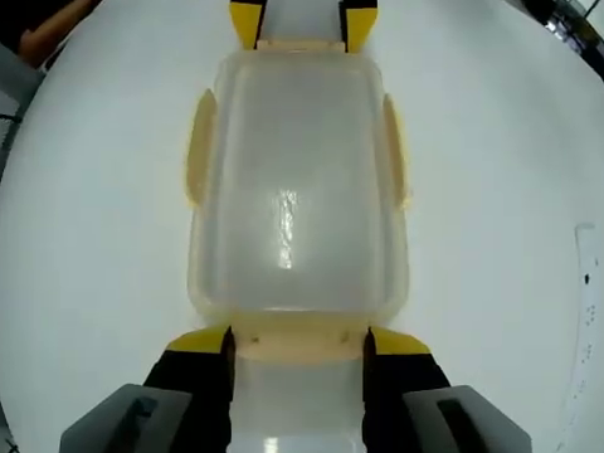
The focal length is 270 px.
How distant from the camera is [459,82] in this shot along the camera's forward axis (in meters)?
0.175

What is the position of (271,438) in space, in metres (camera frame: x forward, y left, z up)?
(0.114, 0.016, -0.119)

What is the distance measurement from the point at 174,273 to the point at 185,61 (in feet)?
0.527

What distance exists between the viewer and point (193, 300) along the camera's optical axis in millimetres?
128

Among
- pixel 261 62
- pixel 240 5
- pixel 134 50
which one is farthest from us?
pixel 134 50

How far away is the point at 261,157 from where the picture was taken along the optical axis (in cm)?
13.7

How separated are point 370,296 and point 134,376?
0.468 ft

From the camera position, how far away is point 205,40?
0.171 metres

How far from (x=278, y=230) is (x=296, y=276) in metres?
0.023

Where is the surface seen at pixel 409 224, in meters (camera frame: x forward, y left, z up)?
(0.144, -0.062, 0.001)

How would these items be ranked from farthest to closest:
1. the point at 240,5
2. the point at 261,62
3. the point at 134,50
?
the point at 134,50
the point at 261,62
the point at 240,5

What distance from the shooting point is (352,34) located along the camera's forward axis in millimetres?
139

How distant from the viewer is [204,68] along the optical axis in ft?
0.536

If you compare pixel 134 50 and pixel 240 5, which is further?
pixel 134 50

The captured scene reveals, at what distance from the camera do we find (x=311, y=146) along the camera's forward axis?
5.50 inches

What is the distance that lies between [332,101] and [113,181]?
5.88 inches

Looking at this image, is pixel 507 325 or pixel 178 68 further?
pixel 178 68

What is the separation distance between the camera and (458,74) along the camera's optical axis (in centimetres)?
17.8

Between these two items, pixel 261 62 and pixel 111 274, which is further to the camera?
pixel 261 62

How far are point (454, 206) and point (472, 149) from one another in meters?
0.053

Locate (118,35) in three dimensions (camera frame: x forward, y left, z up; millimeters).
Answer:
(175, 191, 199)

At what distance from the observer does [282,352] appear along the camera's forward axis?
4.29 inches

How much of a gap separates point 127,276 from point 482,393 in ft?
0.782
